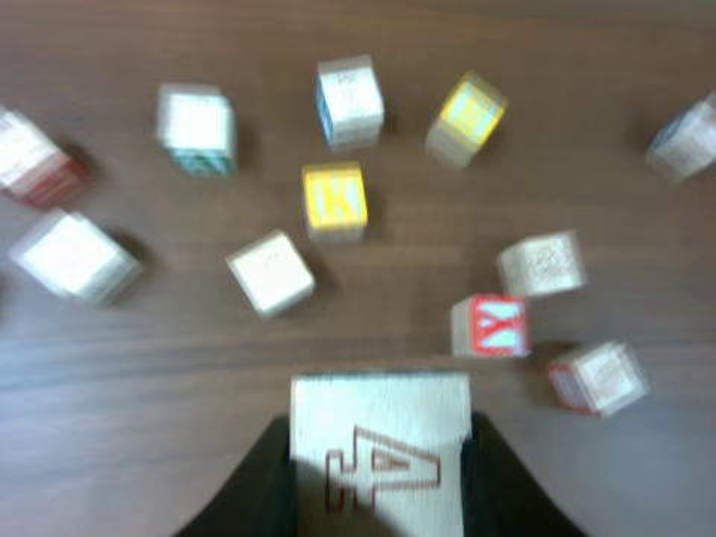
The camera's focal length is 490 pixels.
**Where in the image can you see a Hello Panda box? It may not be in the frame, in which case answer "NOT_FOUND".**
NOT_FOUND

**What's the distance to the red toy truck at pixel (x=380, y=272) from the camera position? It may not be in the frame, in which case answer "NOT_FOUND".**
NOT_FOUND

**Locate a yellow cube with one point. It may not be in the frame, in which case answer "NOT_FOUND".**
(x=334, y=202)

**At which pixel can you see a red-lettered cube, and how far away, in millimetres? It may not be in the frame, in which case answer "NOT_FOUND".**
(x=490, y=327), 252 mm

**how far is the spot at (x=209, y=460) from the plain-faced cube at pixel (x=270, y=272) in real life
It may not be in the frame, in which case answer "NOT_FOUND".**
101 mm.

